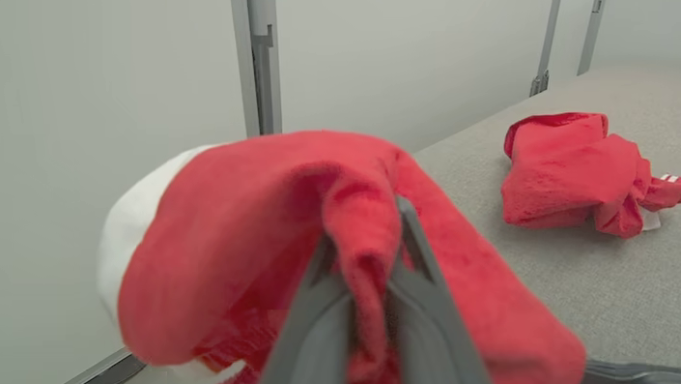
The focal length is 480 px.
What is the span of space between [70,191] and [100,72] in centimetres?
15.0

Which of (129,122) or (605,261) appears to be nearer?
(605,261)

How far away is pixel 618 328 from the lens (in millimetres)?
382

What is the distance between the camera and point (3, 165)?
544 millimetres

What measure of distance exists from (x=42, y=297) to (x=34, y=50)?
307 millimetres

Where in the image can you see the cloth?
(249,251)

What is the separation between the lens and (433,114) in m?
1.13

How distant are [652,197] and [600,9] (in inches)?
41.71

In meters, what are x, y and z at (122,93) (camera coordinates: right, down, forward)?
(-0.269, -0.123, 0.608)

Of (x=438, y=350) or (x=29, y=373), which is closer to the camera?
(x=438, y=350)

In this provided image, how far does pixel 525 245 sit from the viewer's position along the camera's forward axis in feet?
1.54

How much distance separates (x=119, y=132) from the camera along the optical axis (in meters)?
0.62

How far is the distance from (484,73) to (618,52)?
1.370ft

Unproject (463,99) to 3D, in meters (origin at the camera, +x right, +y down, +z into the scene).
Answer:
(0.322, -0.243, 1.202)

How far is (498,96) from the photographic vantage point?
1.33m

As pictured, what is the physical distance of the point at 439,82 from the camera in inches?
43.01

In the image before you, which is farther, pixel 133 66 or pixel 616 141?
pixel 133 66

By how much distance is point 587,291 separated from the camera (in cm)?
41.4
